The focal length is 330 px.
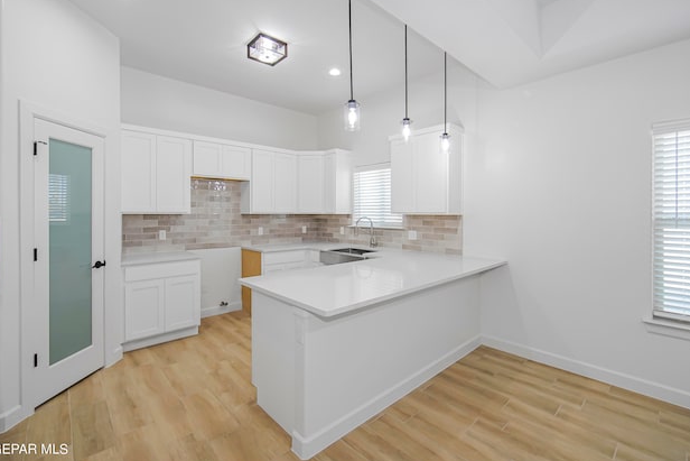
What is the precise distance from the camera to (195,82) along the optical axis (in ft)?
13.7

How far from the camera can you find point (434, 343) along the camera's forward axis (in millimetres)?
2844

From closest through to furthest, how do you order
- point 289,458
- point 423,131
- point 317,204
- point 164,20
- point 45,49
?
point 289,458 → point 45,49 → point 164,20 → point 423,131 → point 317,204

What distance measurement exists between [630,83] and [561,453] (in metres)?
2.72

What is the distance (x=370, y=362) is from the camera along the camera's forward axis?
88.6 inches

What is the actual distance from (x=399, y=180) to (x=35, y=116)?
3164 millimetres

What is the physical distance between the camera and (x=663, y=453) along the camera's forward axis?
75.0 inches

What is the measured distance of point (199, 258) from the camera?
374 cm

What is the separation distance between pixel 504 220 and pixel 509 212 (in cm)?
9

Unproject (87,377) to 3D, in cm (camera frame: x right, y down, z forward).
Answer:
(-218, 125, 280)

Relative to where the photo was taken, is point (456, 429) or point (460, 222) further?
point (460, 222)

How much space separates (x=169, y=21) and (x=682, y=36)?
397cm

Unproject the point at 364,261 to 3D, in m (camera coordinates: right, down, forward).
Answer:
(0.20, 0.31, 3.27)

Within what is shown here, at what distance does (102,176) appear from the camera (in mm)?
2947

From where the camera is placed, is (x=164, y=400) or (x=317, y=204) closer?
(x=164, y=400)

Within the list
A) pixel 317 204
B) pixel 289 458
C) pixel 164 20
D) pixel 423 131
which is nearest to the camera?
pixel 289 458

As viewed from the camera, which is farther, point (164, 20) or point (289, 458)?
point (164, 20)

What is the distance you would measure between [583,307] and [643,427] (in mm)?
944

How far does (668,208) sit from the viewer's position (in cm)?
244

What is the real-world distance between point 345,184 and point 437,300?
2.53m

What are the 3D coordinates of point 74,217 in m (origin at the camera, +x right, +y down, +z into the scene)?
(-2.19, -0.11, 2.68)

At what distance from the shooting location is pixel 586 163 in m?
2.77

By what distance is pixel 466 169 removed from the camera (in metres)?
3.55
